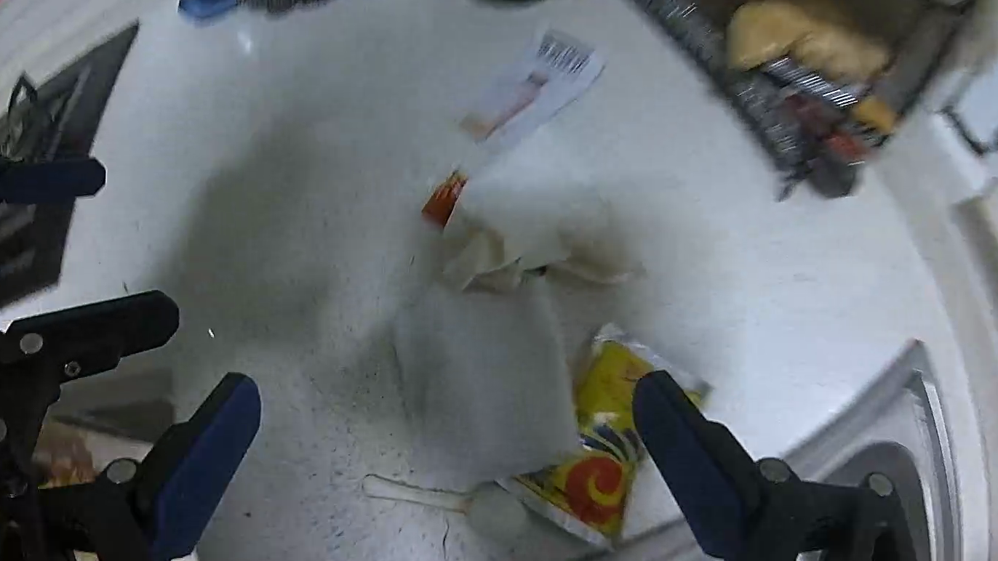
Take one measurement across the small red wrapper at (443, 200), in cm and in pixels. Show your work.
Physical size: about 3.2 cm
Edges: (431, 222), (459, 171)
Size in pixels = sqrt((459 - 431)^2 + (222 - 171)^2) = 58 px
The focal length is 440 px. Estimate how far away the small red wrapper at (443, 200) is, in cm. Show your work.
Depth = focal length * physical size / size in pixels = 440 * 3.2 / 58 = 24.3 cm
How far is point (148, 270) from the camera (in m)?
0.25
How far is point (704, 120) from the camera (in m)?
0.25
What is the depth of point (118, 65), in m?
0.39
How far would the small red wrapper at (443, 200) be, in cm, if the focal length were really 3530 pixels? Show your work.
Depth = focal length * physical size / size in pixels = 3530 * 3.2 / 58 = 194.8 cm
